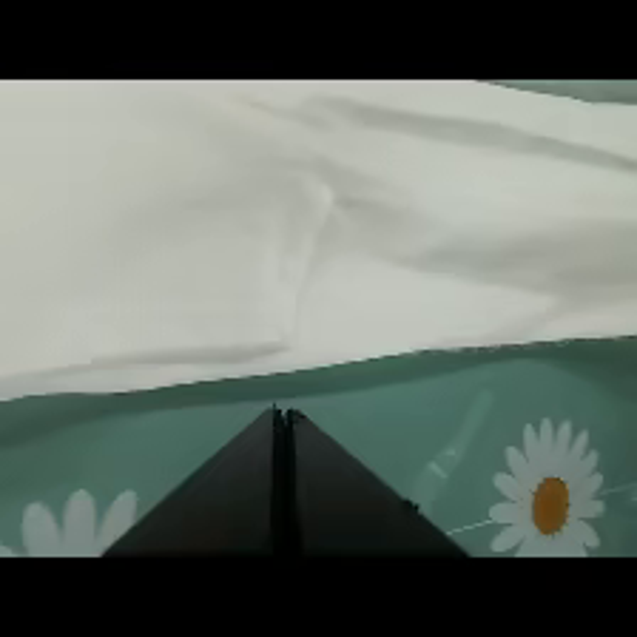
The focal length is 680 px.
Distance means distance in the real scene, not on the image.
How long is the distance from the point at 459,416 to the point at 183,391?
0.599 ft

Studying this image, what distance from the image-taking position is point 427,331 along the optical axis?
1.349ft

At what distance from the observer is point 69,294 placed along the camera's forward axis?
0.302m

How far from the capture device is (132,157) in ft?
1.046

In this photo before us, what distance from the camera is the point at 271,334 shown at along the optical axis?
0.355 metres

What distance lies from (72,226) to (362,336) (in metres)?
0.167

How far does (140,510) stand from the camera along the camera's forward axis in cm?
31.3

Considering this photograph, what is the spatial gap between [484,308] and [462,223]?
5.6 cm

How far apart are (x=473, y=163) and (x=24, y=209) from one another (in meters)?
0.276

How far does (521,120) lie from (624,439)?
0.806ft

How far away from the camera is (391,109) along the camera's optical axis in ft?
1.315

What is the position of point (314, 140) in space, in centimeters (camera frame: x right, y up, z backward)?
(1.0, 10.3, -37.3)

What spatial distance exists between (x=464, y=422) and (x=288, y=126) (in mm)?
207

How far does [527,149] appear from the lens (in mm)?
462

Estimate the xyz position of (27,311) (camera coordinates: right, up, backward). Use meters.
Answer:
(-0.115, 0.008, -0.292)

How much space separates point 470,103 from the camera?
1.408ft

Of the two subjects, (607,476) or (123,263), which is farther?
(607,476)

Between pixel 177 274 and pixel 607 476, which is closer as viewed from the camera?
pixel 177 274

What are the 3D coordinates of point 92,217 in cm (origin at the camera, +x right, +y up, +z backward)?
(-9.2, 5.1, -30.9)

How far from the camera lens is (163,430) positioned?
0.321m
